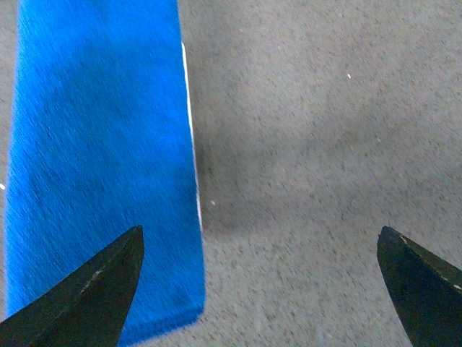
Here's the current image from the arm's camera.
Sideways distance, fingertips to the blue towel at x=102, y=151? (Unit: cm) My estimate is 8.6 cm left.
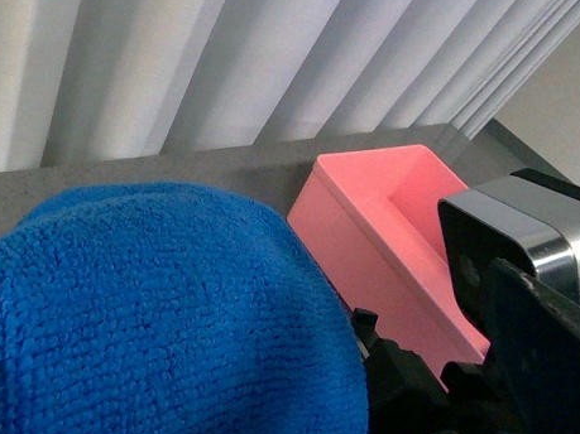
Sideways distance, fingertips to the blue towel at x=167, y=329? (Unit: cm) My estimate is 1.9 cm left.
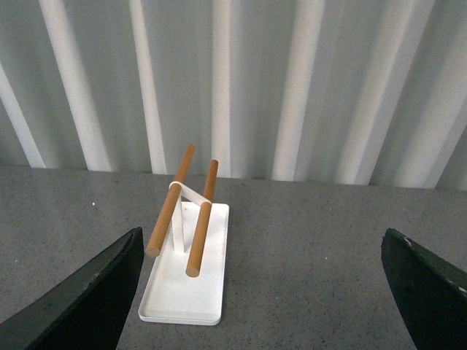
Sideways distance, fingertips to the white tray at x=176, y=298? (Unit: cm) My estimate is 8.8 cm left.
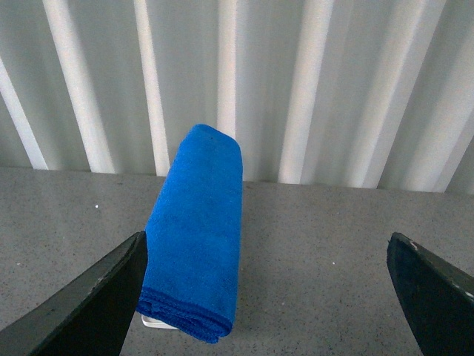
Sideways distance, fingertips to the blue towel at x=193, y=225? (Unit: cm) My estimate is 5.7 cm left.
